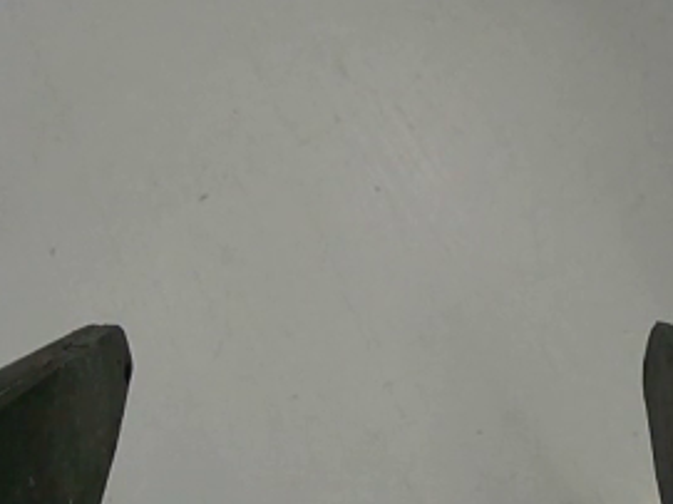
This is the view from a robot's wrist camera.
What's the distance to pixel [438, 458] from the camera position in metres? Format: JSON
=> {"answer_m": 0.331}
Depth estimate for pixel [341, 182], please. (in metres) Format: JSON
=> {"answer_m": 0.388}
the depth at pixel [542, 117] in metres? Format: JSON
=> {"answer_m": 0.378}
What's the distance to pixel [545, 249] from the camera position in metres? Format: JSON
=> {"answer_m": 0.354}
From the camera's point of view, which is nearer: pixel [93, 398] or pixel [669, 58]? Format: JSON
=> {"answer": "pixel [93, 398]"}
